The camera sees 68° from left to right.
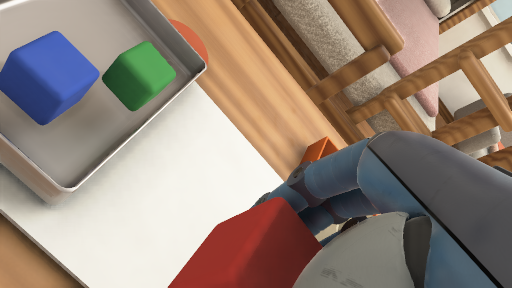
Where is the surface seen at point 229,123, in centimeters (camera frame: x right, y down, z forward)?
(-2.9, -2.2, 41.4)

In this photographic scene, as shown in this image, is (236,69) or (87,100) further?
(236,69)

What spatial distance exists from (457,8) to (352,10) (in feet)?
10.002

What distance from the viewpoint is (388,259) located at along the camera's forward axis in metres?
0.074

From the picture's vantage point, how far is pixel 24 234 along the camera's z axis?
24.6 centimetres

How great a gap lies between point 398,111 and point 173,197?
1357 millimetres

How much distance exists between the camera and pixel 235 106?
44.9cm

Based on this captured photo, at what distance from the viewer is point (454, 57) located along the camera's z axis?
1399mm

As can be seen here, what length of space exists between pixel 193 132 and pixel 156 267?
0.135 m

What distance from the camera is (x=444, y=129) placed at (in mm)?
1609

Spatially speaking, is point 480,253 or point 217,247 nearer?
point 480,253

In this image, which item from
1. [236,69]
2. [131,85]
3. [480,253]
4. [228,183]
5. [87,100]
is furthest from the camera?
[236,69]

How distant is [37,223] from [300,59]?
144.7cm

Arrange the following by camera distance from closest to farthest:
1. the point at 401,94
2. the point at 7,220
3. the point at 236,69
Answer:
the point at 7,220
the point at 236,69
the point at 401,94

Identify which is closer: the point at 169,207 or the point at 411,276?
the point at 411,276

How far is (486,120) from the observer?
1.475 meters

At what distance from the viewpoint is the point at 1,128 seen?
0.823 feet

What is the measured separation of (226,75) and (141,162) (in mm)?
186

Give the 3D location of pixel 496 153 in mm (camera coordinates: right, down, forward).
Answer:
(957, 38, 1523)

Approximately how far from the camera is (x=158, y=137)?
34.0cm

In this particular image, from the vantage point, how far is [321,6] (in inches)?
61.03

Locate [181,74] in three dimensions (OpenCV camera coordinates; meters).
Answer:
(-0.076, -0.071, 0.390)

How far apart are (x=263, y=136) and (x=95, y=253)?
0.813 ft
